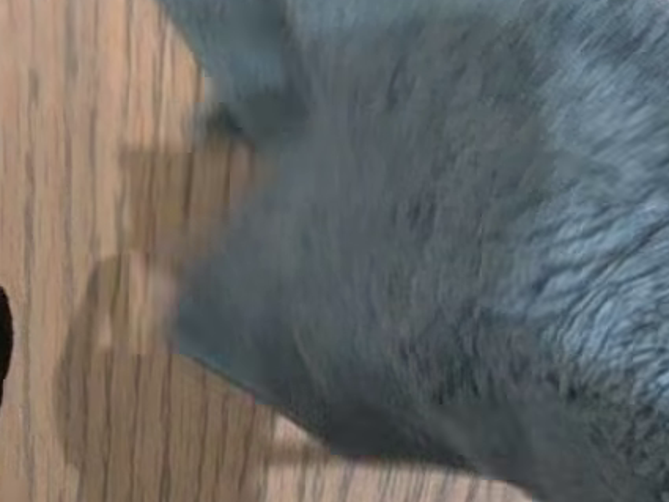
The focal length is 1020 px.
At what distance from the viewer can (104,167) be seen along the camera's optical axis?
0.230 metres

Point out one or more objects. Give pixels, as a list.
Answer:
- dark grey-teal fuzzy cloth (532, 258)

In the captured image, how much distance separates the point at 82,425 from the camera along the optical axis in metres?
0.247

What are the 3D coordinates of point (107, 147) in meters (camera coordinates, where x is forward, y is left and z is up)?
(0.229, 0.052, 0.023)

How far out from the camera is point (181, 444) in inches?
9.83

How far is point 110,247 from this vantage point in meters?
0.235

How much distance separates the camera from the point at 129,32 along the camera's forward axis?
0.730 ft

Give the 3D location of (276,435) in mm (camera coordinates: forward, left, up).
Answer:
(251, 16, -46)

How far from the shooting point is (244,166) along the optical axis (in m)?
0.231

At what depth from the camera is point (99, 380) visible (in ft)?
0.800

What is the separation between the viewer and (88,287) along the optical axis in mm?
237
